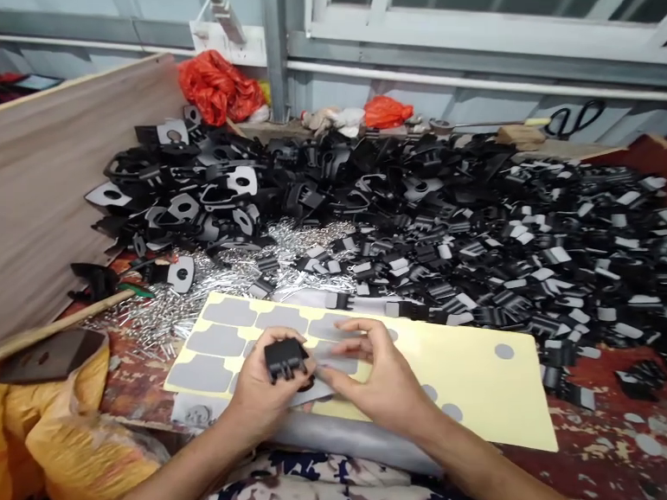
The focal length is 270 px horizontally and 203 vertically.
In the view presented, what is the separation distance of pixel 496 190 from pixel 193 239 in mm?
599

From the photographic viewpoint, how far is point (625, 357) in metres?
0.454

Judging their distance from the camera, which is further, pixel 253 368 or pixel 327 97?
pixel 327 97

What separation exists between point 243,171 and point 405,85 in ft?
1.784

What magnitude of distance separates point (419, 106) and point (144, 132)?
2.188ft

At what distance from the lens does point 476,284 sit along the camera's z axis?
0.446m

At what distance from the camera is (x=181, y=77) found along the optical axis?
57.5 centimetres

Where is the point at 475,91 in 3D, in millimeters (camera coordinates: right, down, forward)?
(351, -526, 708)

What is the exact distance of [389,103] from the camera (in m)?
0.688

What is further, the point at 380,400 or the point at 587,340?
the point at 587,340

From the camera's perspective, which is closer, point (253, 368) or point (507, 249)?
point (253, 368)

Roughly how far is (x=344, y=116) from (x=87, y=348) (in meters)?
0.787

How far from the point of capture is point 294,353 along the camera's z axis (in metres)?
0.263

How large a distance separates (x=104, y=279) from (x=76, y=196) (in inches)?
7.08

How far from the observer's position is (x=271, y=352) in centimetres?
26.9

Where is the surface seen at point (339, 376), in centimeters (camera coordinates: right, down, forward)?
(0.4, 16.9, 27.2)

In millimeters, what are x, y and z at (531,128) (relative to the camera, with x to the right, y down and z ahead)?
(503, -413, 733)

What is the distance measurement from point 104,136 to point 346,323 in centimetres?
55.3

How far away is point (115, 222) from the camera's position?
1.567 ft

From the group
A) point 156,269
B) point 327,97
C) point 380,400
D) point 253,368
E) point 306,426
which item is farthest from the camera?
point 327,97

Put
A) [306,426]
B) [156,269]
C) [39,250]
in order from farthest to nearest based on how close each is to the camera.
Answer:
[156,269]
[39,250]
[306,426]

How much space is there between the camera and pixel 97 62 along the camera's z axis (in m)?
0.681

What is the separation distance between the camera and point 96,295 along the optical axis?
41.2cm
